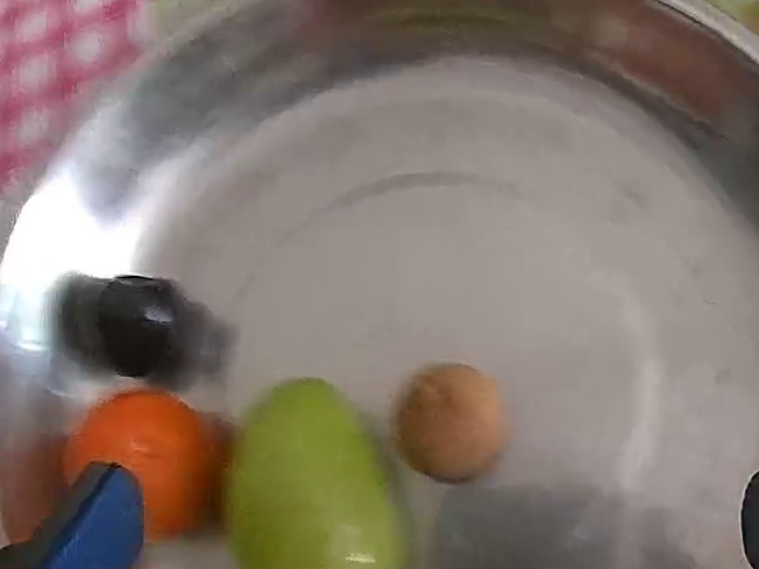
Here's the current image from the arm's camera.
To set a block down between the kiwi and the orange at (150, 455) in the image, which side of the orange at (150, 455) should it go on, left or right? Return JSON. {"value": "right"}
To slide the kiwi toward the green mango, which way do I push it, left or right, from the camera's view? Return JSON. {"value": "left"}
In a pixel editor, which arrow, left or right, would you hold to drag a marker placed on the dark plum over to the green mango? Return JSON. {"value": "right"}
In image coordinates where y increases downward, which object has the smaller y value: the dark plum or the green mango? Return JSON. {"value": "the dark plum"}
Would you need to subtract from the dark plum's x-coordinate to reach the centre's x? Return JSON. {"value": "no"}
